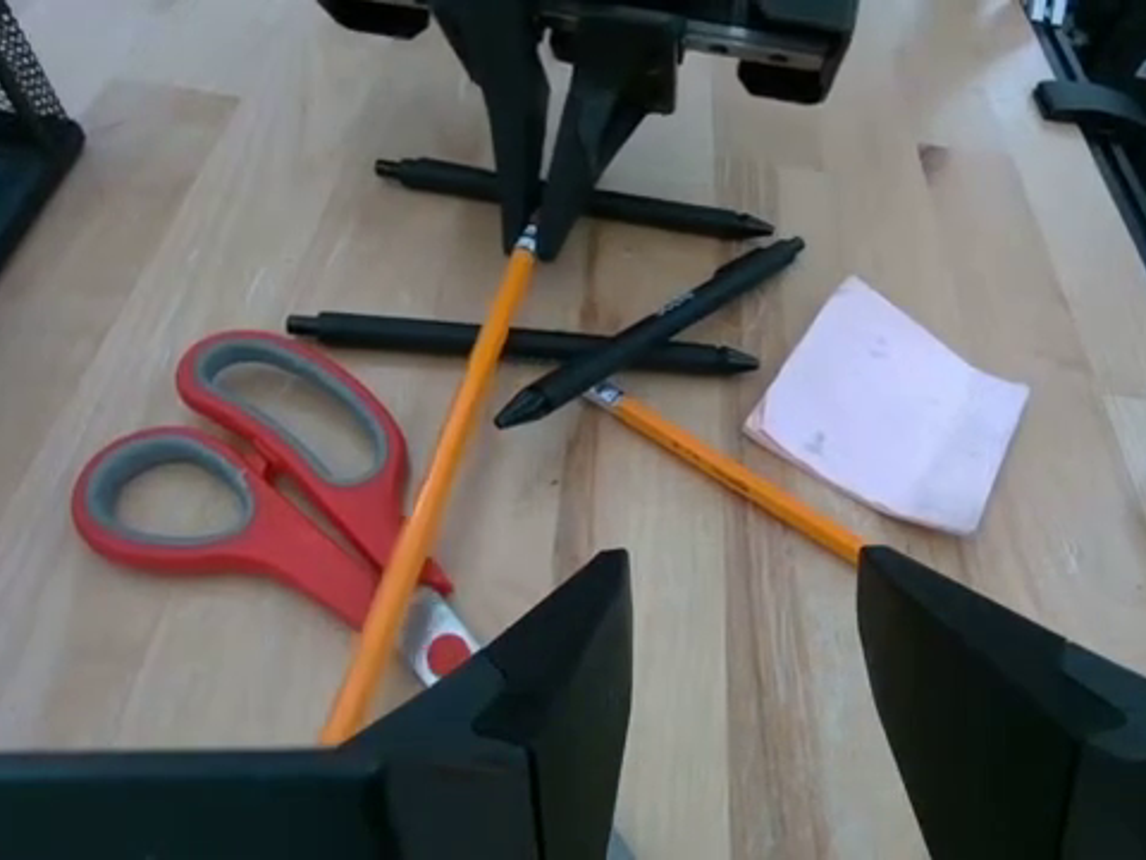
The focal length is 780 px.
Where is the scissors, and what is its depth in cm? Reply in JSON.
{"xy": [275, 545], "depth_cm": 18.8}
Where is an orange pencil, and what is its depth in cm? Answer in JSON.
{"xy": [409, 553], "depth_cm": 18.8}
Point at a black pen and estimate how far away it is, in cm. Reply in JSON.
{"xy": [760, 263], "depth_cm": 27.0}
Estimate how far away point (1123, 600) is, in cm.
22.5
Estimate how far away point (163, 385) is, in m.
0.22
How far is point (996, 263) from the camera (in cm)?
30.4
